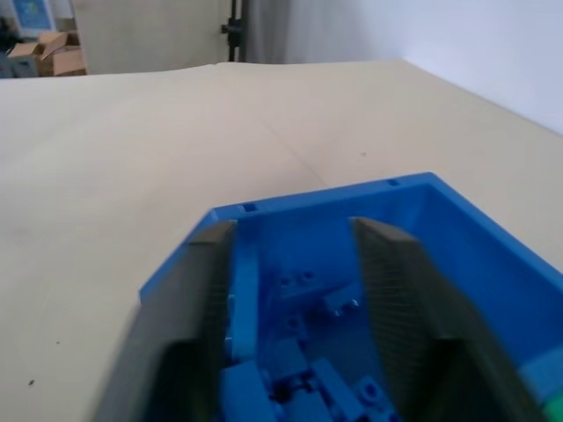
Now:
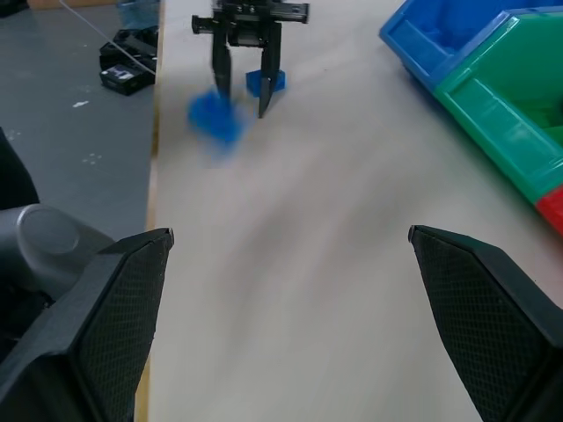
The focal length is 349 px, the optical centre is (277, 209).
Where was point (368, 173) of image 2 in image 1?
out of view
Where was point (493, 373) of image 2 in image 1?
on the gripper
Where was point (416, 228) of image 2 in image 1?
on the gripper
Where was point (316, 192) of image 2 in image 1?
out of view
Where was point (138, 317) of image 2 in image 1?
on the gripper
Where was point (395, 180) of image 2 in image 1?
out of view
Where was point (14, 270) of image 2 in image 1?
out of view
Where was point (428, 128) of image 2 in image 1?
out of view
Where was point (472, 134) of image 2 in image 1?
out of view
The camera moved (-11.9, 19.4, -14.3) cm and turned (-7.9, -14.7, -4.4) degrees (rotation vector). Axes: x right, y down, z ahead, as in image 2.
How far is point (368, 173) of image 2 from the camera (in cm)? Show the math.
Match in image 1: out of view, so can't triangulate
Estimated depth ~ 24.6 cm
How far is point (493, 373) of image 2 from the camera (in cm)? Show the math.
Match in image 1: it moves with the camera, so can't triangulate
Estimated depth ~ 6.6 cm
